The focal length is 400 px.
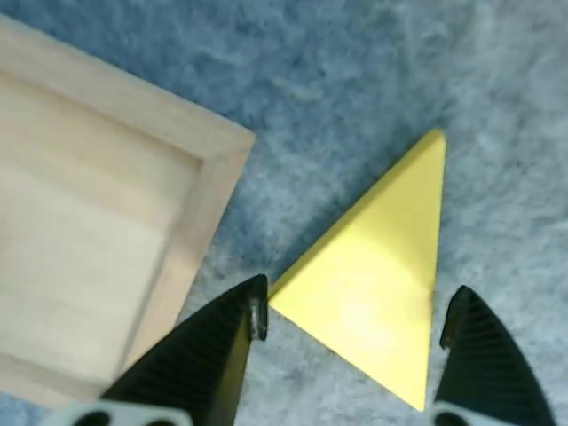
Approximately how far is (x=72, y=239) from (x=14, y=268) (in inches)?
0.93

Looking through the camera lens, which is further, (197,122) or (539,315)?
(539,315)

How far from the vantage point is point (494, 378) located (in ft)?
0.274

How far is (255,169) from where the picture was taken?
112 millimetres

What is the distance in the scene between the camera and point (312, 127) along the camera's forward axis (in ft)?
0.351

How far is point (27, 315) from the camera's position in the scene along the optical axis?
0.438ft

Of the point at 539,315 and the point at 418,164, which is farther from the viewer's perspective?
the point at 539,315

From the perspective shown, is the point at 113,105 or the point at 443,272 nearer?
the point at 113,105

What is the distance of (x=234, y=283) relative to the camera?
12.8 centimetres

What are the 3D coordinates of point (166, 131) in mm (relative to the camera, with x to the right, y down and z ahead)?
(-32, -20, 100)

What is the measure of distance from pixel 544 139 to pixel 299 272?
7.5 centimetres

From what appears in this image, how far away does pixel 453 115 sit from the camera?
0.105 m

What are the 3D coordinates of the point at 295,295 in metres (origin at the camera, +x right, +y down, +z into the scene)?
(0.000, 0.024, 0.116)

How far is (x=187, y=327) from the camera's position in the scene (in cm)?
9.6

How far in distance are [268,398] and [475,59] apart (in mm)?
130

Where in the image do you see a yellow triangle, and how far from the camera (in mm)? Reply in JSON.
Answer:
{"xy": [377, 284], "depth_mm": 112}

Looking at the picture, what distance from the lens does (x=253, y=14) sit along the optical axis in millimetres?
96

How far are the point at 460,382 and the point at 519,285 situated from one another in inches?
2.22
